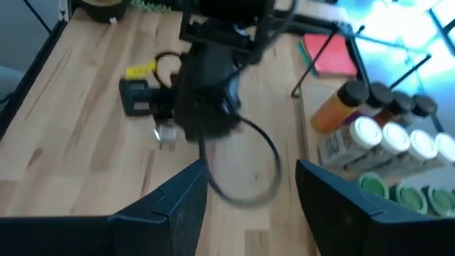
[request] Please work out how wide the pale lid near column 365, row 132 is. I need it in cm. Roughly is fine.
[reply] 5
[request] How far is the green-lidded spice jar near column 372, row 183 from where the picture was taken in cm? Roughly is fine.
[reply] 30
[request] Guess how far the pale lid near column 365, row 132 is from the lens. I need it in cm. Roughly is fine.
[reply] 34
